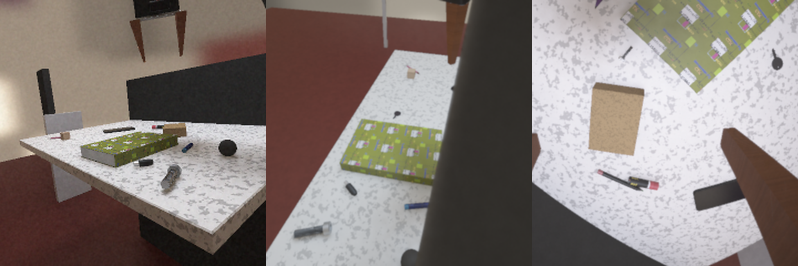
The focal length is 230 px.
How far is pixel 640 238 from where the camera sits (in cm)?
61.0

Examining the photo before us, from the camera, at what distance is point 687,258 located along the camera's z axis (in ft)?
2.263

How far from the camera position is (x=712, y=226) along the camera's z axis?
60.6 centimetres

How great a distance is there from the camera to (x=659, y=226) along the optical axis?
58.6cm

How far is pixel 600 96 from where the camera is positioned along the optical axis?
357 mm

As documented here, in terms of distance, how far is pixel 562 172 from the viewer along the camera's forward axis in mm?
474

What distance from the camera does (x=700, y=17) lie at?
1.020 ft

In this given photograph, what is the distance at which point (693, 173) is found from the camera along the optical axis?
0.499m

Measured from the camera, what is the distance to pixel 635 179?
0.480 metres
